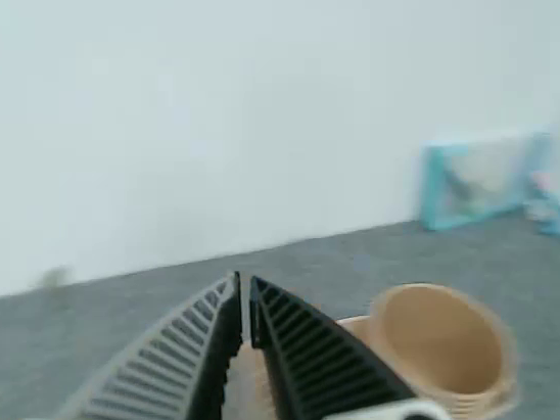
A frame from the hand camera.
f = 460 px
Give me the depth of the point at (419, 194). 66 cm
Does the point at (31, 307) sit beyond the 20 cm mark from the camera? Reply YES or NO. YES
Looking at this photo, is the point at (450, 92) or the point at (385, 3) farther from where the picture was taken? the point at (450, 92)
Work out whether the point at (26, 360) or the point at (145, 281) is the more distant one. the point at (145, 281)
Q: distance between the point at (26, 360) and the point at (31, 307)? 7 cm
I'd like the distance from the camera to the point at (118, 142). 45 cm
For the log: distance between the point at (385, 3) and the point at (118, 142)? 31 cm
